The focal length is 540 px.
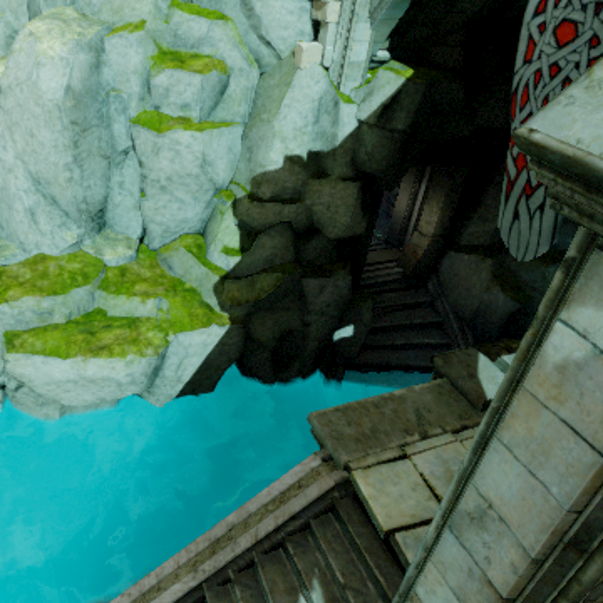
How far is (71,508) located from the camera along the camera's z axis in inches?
449

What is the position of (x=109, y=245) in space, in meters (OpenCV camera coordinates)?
(-4.88, -1.42, 12.84)

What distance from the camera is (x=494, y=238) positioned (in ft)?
53.5

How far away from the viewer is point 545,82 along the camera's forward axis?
323 inches

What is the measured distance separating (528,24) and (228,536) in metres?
8.22

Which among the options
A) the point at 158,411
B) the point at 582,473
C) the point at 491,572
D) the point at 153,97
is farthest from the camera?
the point at 158,411

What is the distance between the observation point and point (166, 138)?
38.3ft

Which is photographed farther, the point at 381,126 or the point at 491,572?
the point at 381,126

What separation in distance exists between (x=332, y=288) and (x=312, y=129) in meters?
3.91

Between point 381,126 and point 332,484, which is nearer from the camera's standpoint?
point 332,484

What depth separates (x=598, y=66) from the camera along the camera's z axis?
7.07ft

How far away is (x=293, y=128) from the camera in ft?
39.2

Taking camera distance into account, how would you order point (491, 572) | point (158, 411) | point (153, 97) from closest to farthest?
point (491, 572) → point (153, 97) → point (158, 411)

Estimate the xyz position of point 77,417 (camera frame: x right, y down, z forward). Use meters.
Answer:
(-5.68, 2.92, 12.95)

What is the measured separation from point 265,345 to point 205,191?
4.11 meters

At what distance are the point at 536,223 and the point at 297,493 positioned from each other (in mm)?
5877

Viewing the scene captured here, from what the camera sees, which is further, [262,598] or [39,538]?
[39,538]

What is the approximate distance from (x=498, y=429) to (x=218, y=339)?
997 centimetres

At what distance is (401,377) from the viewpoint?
15.8 meters

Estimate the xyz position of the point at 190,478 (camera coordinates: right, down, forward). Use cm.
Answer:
(-270, 412, 1258)

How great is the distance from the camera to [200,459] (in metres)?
13.1

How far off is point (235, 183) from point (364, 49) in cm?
411

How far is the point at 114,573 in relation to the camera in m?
10.3
